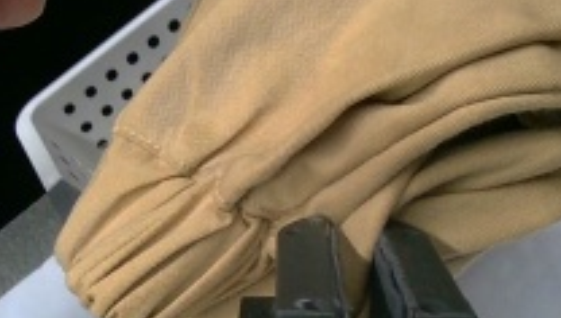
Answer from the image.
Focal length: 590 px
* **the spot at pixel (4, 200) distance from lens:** 105.0 cm.
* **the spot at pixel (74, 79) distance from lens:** 32.1 cm.
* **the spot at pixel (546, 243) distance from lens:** 27.1 cm.
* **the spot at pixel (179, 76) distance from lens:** 11.8 cm.
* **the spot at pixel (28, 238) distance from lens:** 123.7 cm.
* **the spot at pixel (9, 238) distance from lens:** 125.8 cm.
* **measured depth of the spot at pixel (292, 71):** 10.2 cm.
